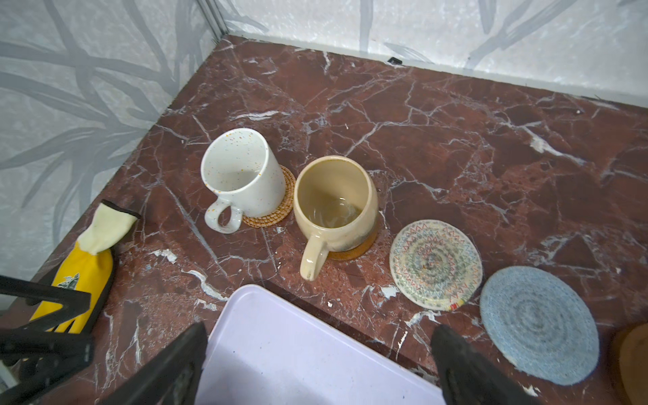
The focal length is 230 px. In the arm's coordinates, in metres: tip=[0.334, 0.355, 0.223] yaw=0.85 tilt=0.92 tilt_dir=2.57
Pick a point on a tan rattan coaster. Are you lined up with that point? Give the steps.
Tan rattan coaster: pixel (279, 212)
Going straight down, the gripper lands at: (348, 325)
Offset right in the image ≈ -0.097 m
Offset up in the image ≈ 0.145 m
Image right, in the arm's axes = (cos(yaw), sin(yaw)) = (cos(0.85), sin(0.85)) = (0.660, 0.751)
Image up, in the arm's axes = (-sin(yaw), cos(yaw)) = (-0.751, 0.660)
Move = offset right × image right + offset up × image up = -0.097 × (0.660, 0.751) + 0.145 × (-0.751, 0.660) = (-0.173, 0.023) m
Target = tip + move = (0.334, 0.355) + (-0.173, 0.023) = (0.161, 0.378) m
Length of the move = √((-0.173)² + 0.023²) = 0.175 m
Lined up (within 0.02 m)? 0.175 ≥ 0.02, so no
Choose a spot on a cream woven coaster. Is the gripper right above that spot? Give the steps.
Cream woven coaster: pixel (434, 262)
Going straight down, the gripper lands at: (348, 325)
Offset right in the image ≈ 0.112 m
Offset up in the image ≈ 0.068 m
Image right, in the arm's axes = (cos(yaw), sin(yaw)) = (cos(0.85), sin(0.85)) = (0.660, 0.751)
Image up, in the arm's axes = (-sin(yaw), cos(yaw)) = (-0.751, 0.660)
Move = offset right × image right + offset up × image up = 0.112 × (0.660, 0.751) + 0.068 × (-0.751, 0.660) = (0.023, 0.129) m
Target = tip + move = (0.334, 0.355) + (0.023, 0.129) = (0.357, 0.484) m
Length of the move = √(0.023² + 0.129²) = 0.131 m
Lined up (within 0.02 m)? 0.131 ≥ 0.02, so no
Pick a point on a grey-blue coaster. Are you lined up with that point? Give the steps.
Grey-blue coaster: pixel (539, 324)
Going straight down, the gripper lands at: (348, 325)
Offset right in the image ≈ 0.206 m
Offset up in the image ≈ 0.003 m
Image right, in the arm's axes = (cos(yaw), sin(yaw)) = (cos(0.85), sin(0.85)) = (0.660, 0.751)
Image up, in the arm's axes = (-sin(yaw), cos(yaw)) = (-0.751, 0.660)
Move = offset right × image right + offset up × image up = 0.206 × (0.660, 0.751) + 0.003 × (-0.751, 0.660) = (0.134, 0.157) m
Target = tip + move = (0.334, 0.355) + (0.134, 0.157) = (0.468, 0.512) m
Length of the move = √(0.134² + 0.157²) = 0.206 m
Lined up (within 0.02 m)? 0.206 ≥ 0.02, so no
